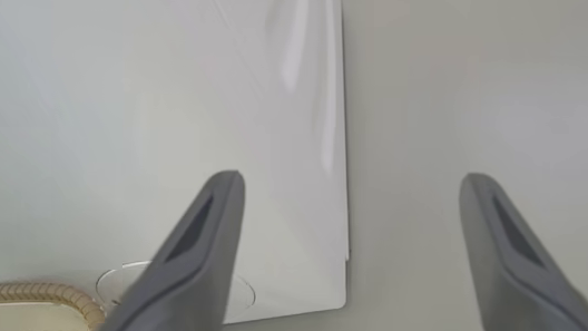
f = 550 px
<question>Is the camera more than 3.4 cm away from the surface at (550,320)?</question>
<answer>Yes</answer>
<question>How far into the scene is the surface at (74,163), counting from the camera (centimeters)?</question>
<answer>28.8 cm</answer>
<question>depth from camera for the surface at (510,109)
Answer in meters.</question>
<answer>0.510 m</answer>
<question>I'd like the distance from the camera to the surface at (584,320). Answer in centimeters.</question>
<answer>7.0 cm</answer>
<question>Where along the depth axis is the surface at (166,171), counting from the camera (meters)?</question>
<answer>0.291 m</answer>
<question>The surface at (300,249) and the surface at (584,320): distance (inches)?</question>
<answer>11.2 in</answer>
